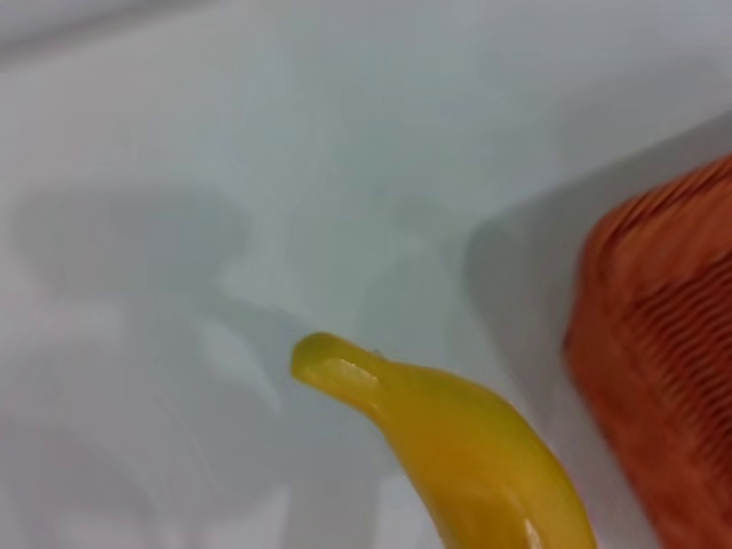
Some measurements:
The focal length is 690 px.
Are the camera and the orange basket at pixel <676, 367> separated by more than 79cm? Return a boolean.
false
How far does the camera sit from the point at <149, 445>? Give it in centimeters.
31.7
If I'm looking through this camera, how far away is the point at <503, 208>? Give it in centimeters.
38.3
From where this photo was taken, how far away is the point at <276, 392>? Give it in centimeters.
33.3
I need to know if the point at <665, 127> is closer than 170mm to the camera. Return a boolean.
false
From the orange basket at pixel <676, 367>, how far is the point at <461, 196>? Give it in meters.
0.145
